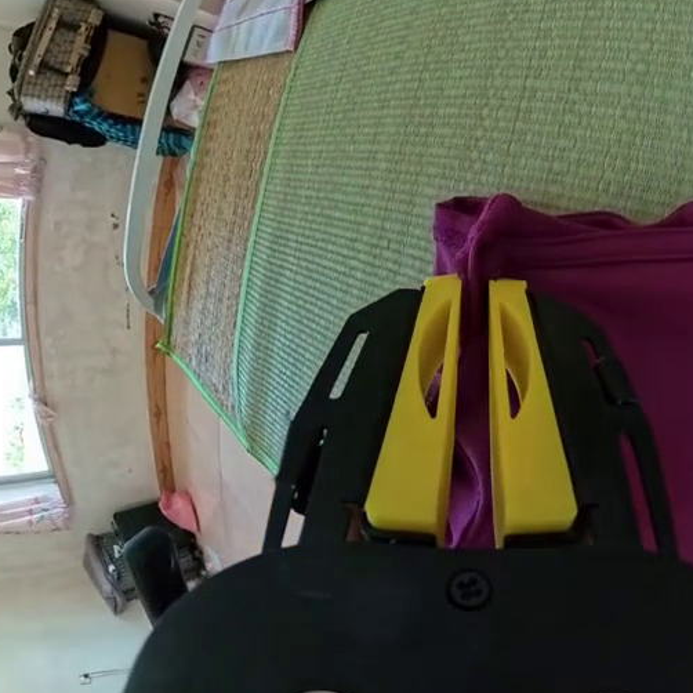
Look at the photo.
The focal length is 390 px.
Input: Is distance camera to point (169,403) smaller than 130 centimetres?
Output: no
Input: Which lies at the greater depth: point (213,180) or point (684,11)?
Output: point (213,180)
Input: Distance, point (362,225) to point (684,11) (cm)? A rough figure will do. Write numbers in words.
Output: twenty-seven centimetres
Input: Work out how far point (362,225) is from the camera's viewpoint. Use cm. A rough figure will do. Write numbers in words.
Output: thirty centimetres
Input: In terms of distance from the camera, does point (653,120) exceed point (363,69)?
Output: no
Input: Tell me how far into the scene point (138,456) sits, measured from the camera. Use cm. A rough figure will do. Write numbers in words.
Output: two hundred ninety-eight centimetres
